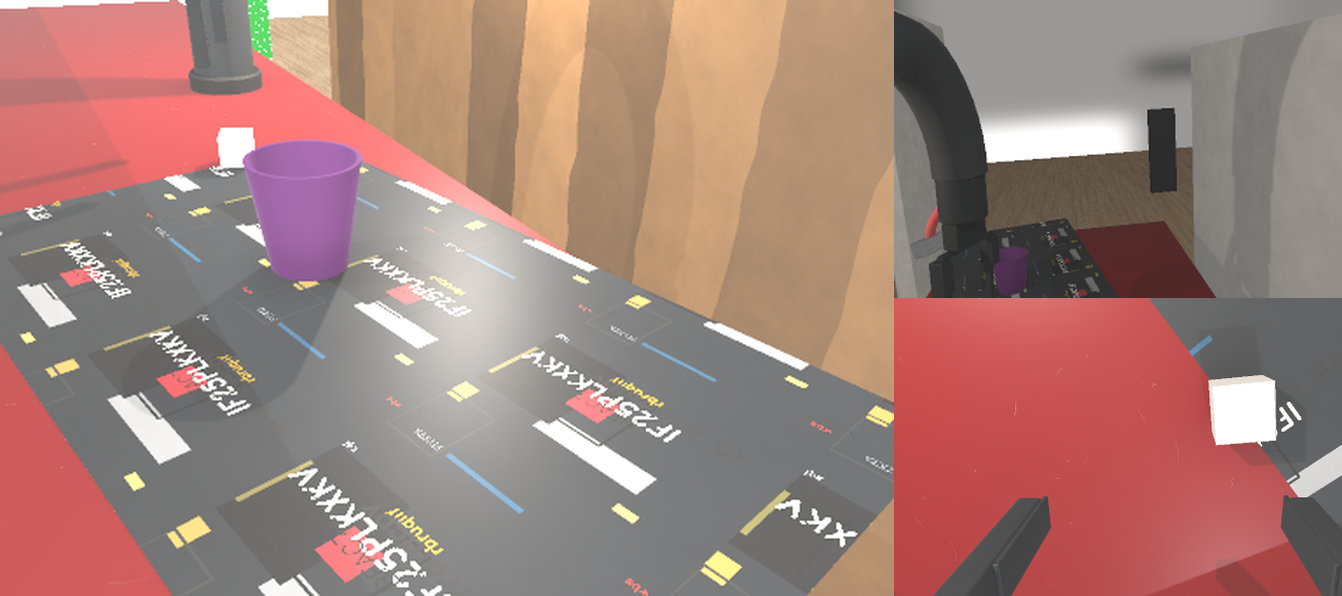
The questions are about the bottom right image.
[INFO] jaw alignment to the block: 1.5 inches to the right and 0.9 inches up
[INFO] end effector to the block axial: 2.5 inches
